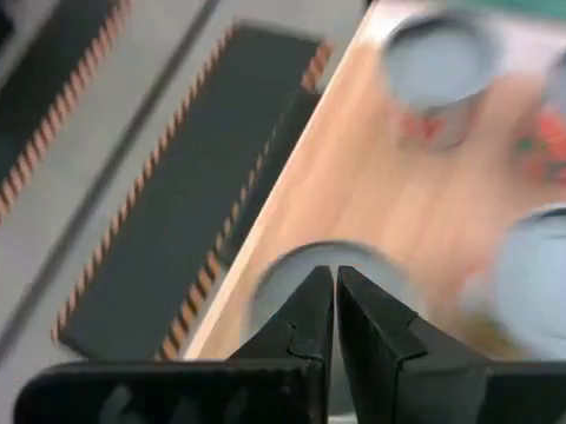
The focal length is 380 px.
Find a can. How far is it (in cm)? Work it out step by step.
Position in the image: (441, 48)
Endpoints: (387, 86), (495, 73)
Size in the image = sqrt((495 - 387)**2 + (86 - 73)**2) = 109 px
True size ~ 5.7 cm
Depth = focal length * true size / size in the image = 380 * 5.7 / 109 = 19.9 cm
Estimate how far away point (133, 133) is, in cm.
158.1
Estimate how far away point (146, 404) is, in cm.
3.6
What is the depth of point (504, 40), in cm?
26.5
